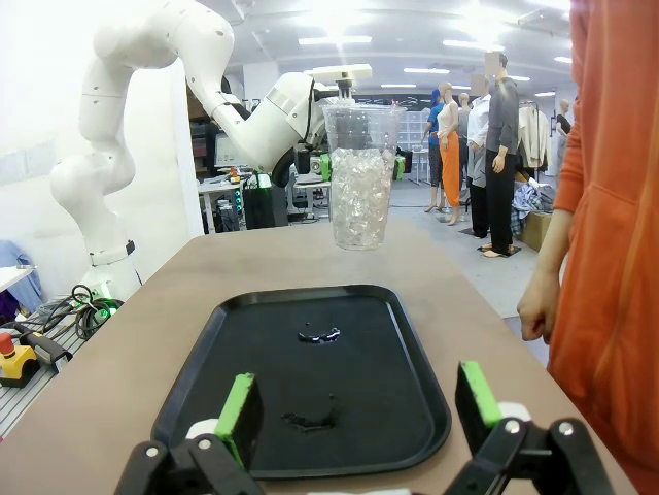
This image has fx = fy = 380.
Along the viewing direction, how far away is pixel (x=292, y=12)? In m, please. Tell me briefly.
Roughly 3.474 m from the viewpoint.
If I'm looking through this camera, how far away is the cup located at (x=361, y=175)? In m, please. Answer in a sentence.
It's roughly 0.367 m from the lens.
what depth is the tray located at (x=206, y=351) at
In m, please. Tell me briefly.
Around 0.425 m.
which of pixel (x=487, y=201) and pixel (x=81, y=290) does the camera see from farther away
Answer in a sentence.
Pixel (x=487, y=201) is the farther one.
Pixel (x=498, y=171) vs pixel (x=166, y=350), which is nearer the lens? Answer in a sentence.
That's pixel (x=166, y=350).
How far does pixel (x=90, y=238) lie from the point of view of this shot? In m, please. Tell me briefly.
Maybe 0.754 m.
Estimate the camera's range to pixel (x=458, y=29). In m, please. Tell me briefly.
Roughly 3.822 m.
